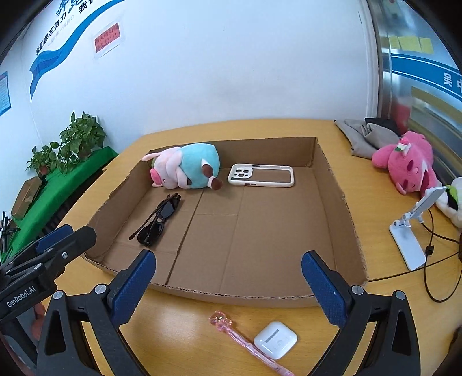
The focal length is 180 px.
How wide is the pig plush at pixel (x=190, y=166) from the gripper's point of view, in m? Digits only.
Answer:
0.089
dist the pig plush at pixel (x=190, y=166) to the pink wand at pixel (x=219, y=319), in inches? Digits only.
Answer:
11.1
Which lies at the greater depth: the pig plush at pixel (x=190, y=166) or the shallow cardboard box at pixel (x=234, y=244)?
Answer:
pig plush
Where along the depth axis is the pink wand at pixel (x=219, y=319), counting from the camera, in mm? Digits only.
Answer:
188
